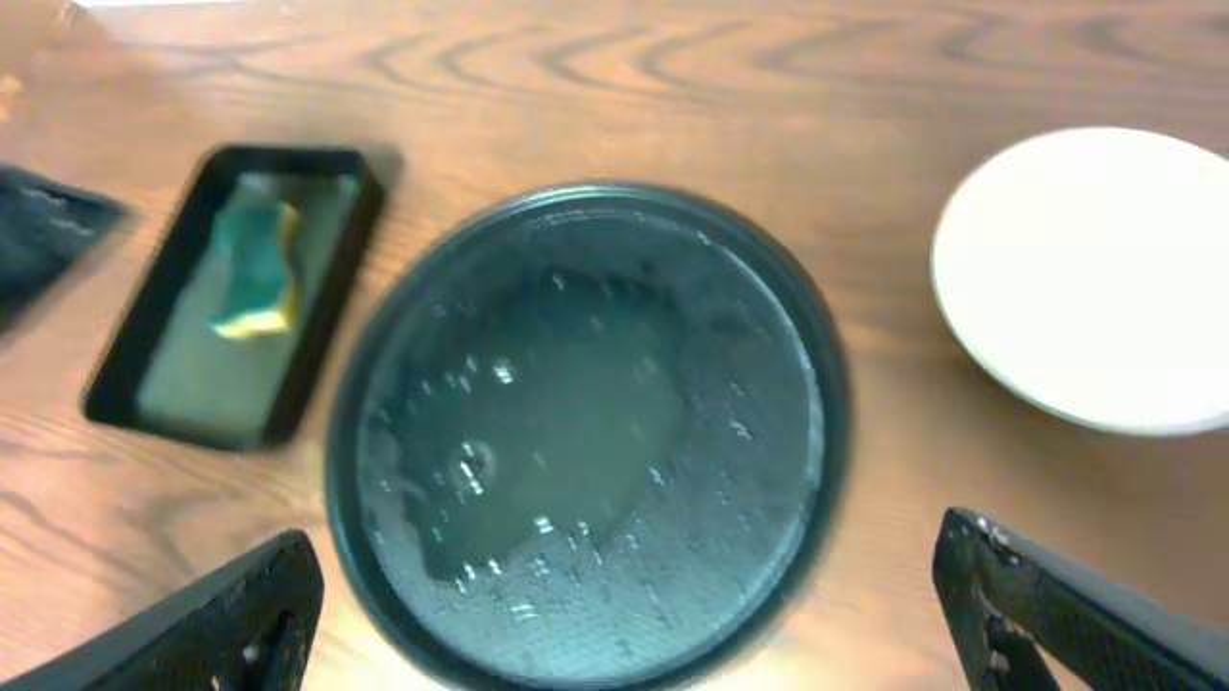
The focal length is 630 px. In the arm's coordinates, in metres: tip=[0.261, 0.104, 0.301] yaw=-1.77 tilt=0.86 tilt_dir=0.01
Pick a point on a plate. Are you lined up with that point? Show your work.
Plate: at (1095, 279)
Spot straight below the gripper: (731, 603)
Gap right in the picture ≈ 0.234 m
Gap up in the picture ≈ 0.185 m
Picture right, in the arm's axes = (cos(yaw), sin(yaw)) = (cos(-1.77), sin(-1.77)) = (-0.198, -0.980)
Picture up, in the arm's axes = (-sin(yaw), cos(yaw)) = (0.980, -0.198)
Move = gap right · picture right + gap up · picture up = 0.234 · (-0.198, -0.980) + 0.185 · (0.980, -0.198) = (0.135, -0.266) m
New position = tip + move = (0.261, 0.104) + (0.135, -0.266) = (0.396, -0.162) m
Length of the move = √(0.135² + (-0.266)²) = 0.298 m
Lined up (within 0.02 m)? 0.298 ≥ 0.02, so no
